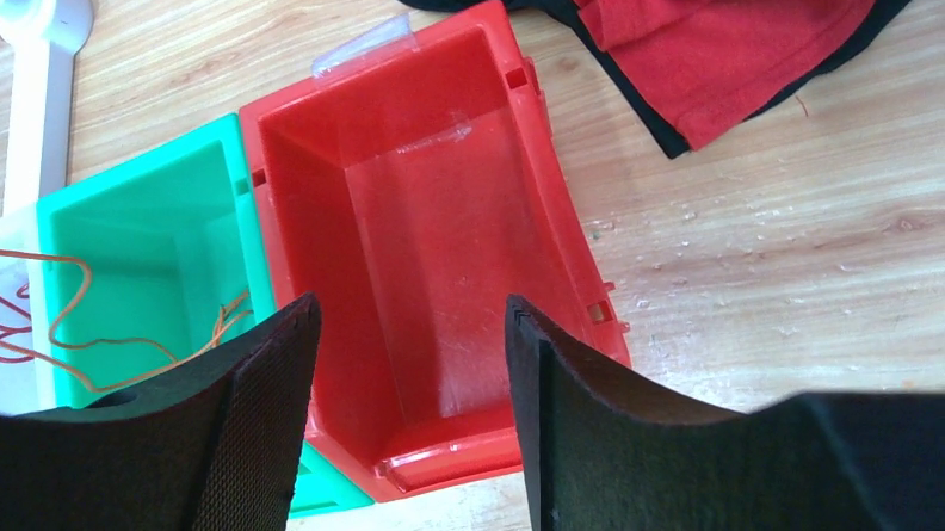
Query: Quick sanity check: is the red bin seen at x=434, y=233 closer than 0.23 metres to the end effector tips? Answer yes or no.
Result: yes
